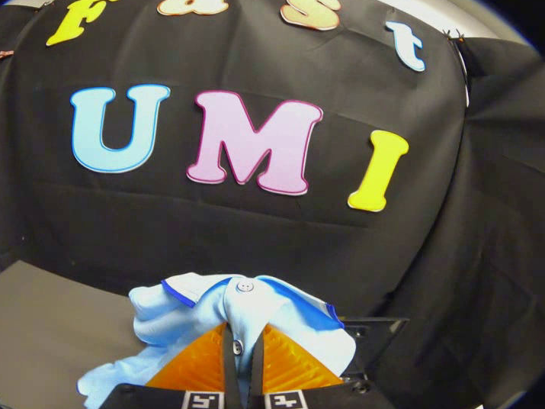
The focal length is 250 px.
Tell me how far it is between the surface at <273, 130> and the surface at <373, 174>. In m, please.
Answer:
0.345
The surface at <291, 236> closer than 0.5 m to the lens?
Answer:
No.
What's the distance to the surface at <273, 130> from the camera position (m)?
Answer:
0.676
In terms of depth, which comes first from the camera: the surface at <303, 257> or the surface at <197, 146>?
Answer:
surface at <197, 146>
How far are the surface at <354, 70> and the surface at <370, 110> from each other (m)?
Answer:
0.154
camera to the surface at <354, 70> distance pls
In m, please.
Answer:
0.640
